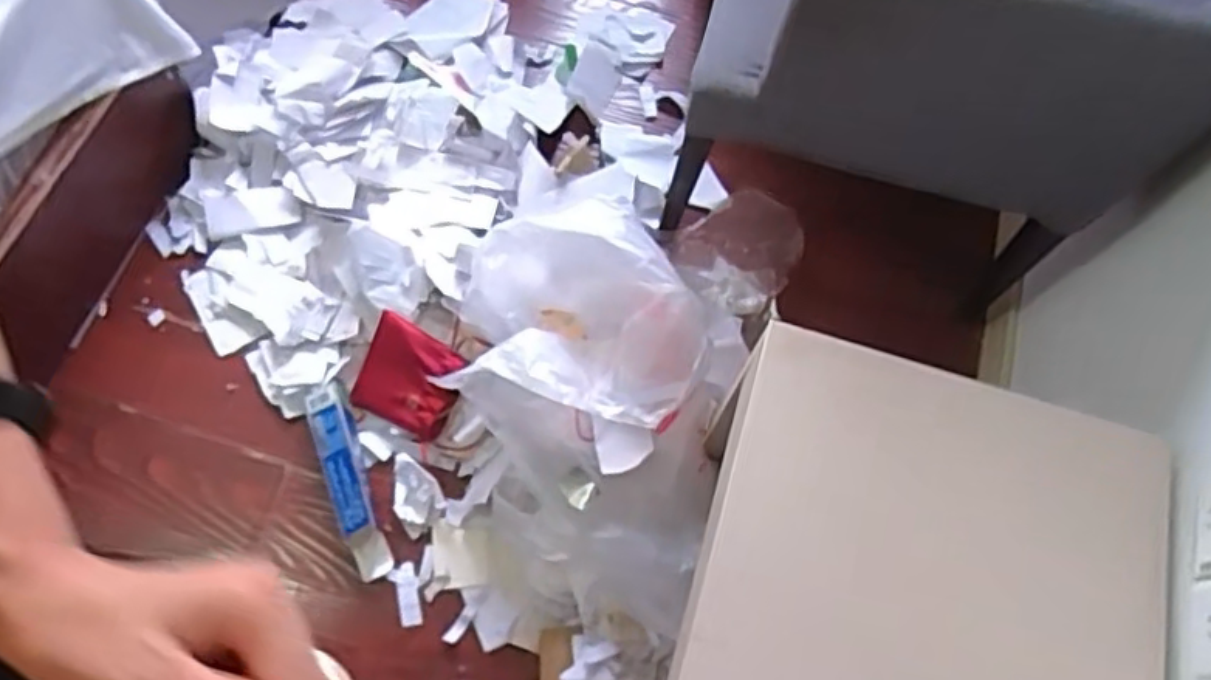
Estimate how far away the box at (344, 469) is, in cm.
126.2
